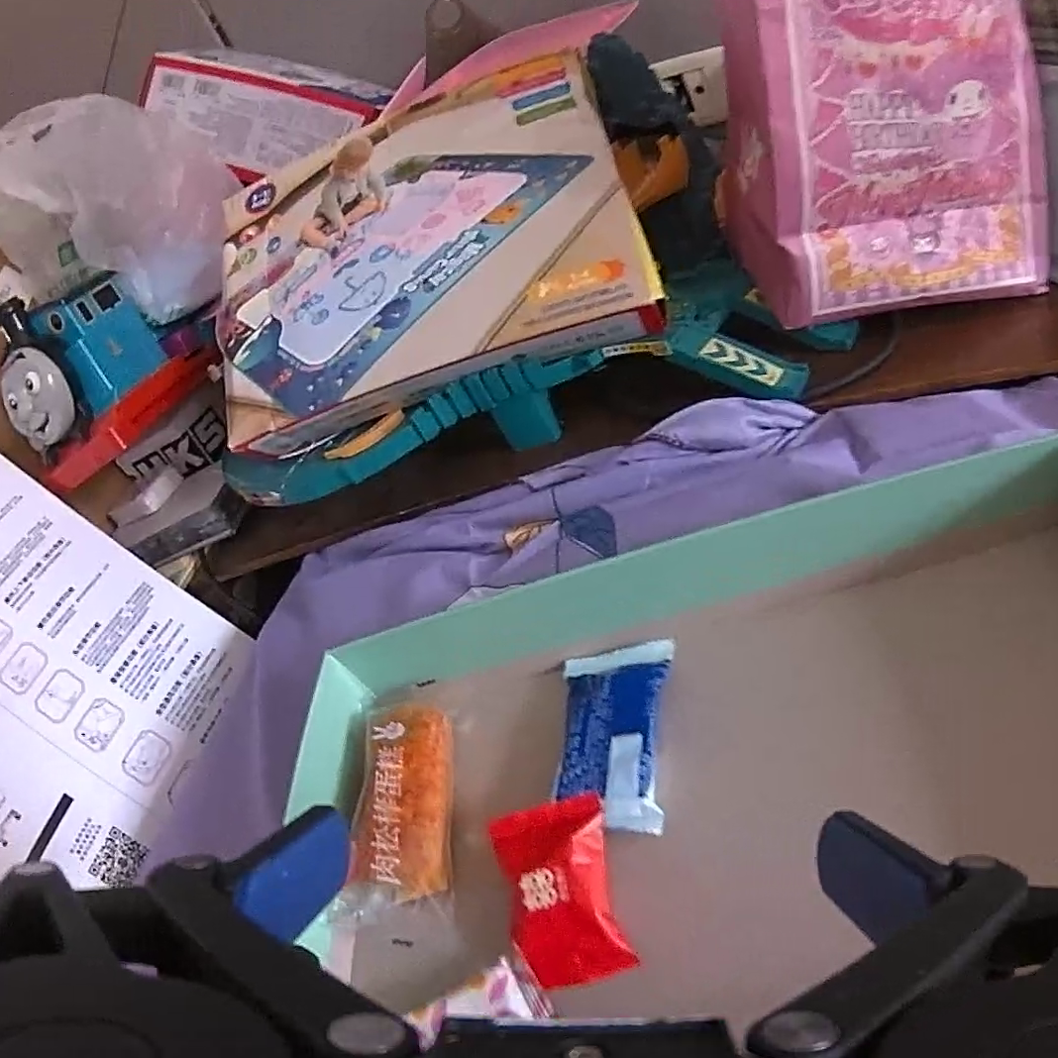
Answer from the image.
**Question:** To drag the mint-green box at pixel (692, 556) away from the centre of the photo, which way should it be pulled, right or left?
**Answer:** right

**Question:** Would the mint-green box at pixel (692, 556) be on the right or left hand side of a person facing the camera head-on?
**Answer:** left

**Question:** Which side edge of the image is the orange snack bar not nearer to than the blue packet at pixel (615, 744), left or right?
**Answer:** right

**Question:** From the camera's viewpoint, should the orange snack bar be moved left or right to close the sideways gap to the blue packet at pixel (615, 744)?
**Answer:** right

